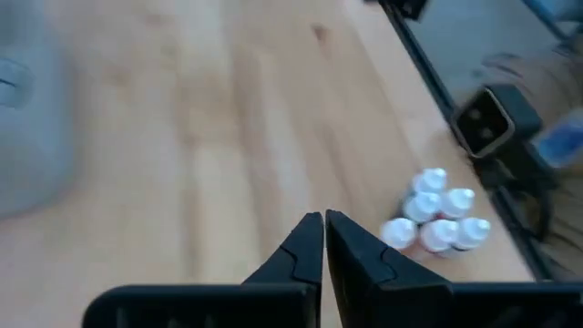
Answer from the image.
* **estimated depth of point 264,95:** 265 millimeters
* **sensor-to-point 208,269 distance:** 189 millimeters
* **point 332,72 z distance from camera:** 286 millimeters
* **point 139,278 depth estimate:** 184 millimeters
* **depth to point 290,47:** 298 millimeters
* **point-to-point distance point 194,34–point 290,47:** 98 millimeters
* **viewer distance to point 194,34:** 297 millimeters
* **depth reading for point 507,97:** 213 millimeters
